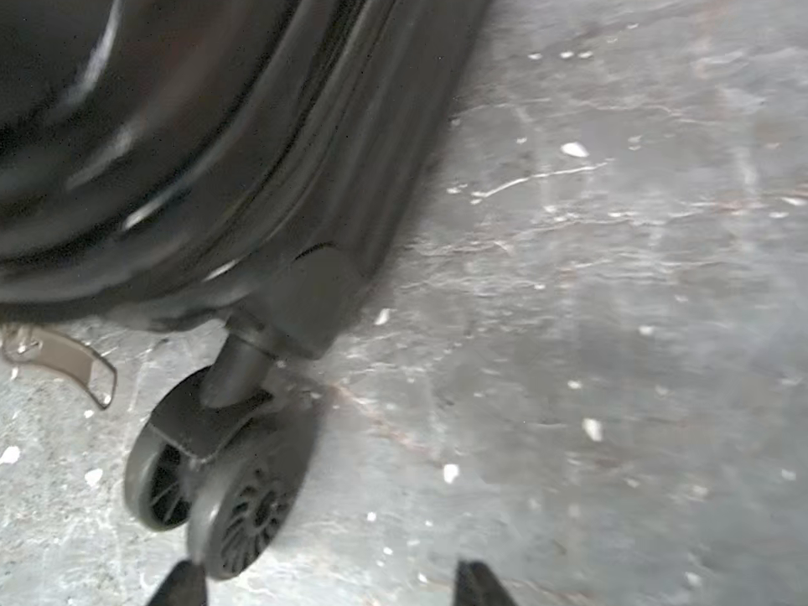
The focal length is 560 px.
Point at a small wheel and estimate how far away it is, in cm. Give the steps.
Position in the image: (157, 491)
Endpoints: (149, 427), (159, 530)
Span in the image = sqrt((159 - 149)^2 + (530 - 427)^2) = 103 px
Actual span: about 3.1 cm
Depth = focal length * actual span / span in the image = 560 * 3.1 / 103 = 16.9 cm
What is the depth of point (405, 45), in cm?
17.1
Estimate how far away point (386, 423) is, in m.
0.217
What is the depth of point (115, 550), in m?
0.232
